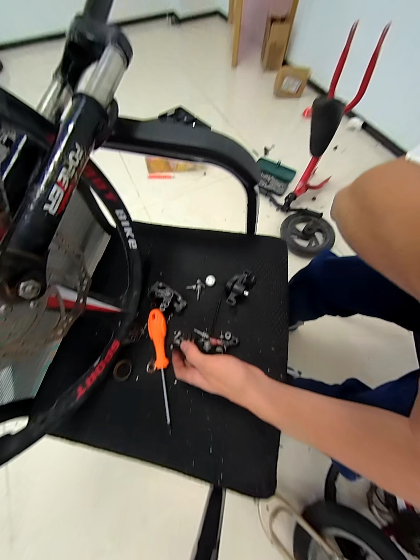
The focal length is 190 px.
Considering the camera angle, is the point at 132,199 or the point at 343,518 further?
the point at 132,199

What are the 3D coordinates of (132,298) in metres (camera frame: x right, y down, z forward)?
(-0.160, 0.038, 0.387)

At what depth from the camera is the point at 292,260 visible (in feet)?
2.997

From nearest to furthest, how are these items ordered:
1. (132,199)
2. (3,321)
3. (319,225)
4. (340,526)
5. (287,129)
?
(3,321) → (340,526) → (319,225) → (132,199) → (287,129)

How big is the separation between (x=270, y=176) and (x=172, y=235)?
3.101ft

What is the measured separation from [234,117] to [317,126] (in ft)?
2.784

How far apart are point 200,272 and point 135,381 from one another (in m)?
0.246

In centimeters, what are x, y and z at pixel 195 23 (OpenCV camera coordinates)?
(-12.5, -225.3, 165.8)

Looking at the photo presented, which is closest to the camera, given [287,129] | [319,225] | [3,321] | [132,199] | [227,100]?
[3,321]

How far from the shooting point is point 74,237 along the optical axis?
0.449 meters

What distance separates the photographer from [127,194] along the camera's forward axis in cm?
104.8

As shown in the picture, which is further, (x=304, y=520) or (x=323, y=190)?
(x=323, y=190)

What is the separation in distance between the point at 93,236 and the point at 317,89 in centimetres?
193.9

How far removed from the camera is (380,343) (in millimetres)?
807

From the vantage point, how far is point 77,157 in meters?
0.206

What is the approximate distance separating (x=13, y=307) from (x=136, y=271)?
20.5cm

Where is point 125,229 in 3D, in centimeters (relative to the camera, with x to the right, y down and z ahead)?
(-16.2, -9.7, 36.2)

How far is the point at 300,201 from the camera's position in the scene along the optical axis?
106.5 centimetres

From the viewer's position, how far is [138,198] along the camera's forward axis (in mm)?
1074

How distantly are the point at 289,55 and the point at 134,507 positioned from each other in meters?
2.861

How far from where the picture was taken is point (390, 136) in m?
1.180

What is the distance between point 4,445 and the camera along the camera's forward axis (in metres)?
0.225

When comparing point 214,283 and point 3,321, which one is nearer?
point 3,321
